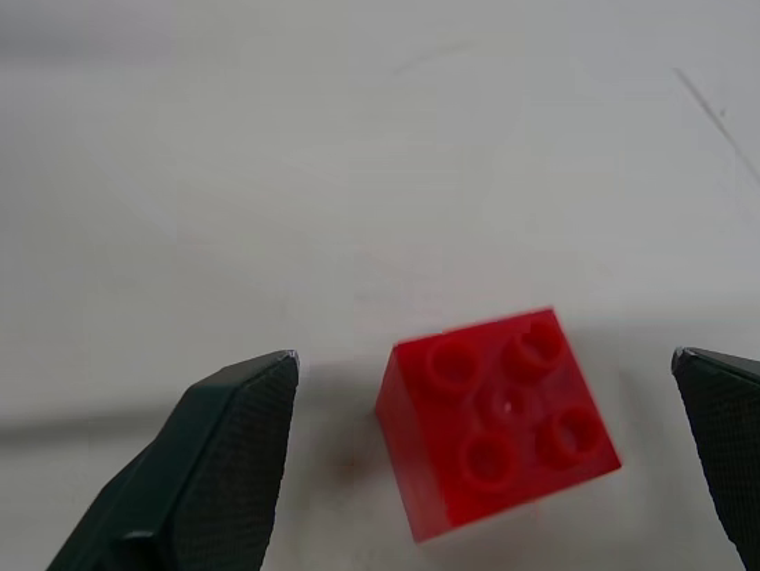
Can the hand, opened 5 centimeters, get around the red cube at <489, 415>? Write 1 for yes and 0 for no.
1
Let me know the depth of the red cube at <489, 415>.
About 9 centimeters
